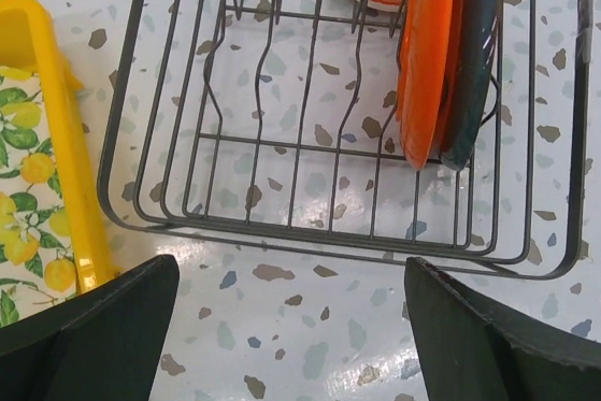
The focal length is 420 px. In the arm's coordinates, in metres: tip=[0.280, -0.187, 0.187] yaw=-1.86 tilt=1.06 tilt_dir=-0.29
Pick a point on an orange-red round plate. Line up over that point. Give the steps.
Orange-red round plate: at (427, 31)
Going straight down, the gripper lands at: (297, 280)
Offset right in the image ≈ 0.065 m
Offset up in the image ≈ 0.117 m
Image right, in the arm's axes = (cos(yaw), sin(yaw)) = (cos(-1.86), sin(-1.86)) = (-0.285, -0.958)
Image up, in the arm's axes = (-sin(yaw), cos(yaw)) = (0.958, -0.285)
Move = offset right × image right + offset up × image up = 0.065 × (-0.285, -0.958) + 0.117 × (0.958, -0.285) = (0.094, -0.096) m
Goal = tip + move = (0.280, -0.187) + (0.094, -0.096) = (0.374, -0.283) m
Distance to move = √(0.094² + (-0.096)²) = 0.134 m
Already lined up (within 0.02 m)? 0.134 ≥ 0.02, so no
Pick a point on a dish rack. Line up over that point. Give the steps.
Dish rack: at (253, 131)
Going straight down, the gripper lands at: (297, 280)
Offset right in the image ≈ -0.036 m
Offset up in the image ≈ 0.117 m
Image right, in the arm's axes = (cos(yaw), sin(yaw)) = (cos(-1.86), sin(-1.86)) = (-0.285, -0.958)
Image up, in the arm's axes = (-sin(yaw), cos(yaw)) = (0.958, -0.285)
Move = offset right × image right + offset up × image up = -0.036 × (-0.285, -0.958) + 0.117 × (0.958, -0.285) = (0.122, 0.001) m
Goal = tip + move = (0.280, -0.187) + (0.122, 0.001) = (0.402, -0.186) m
Distance to move = √(0.122² + 0.001²) = 0.122 m
Already lined up (within 0.02 m)? 0.122 ≥ 0.02, so no
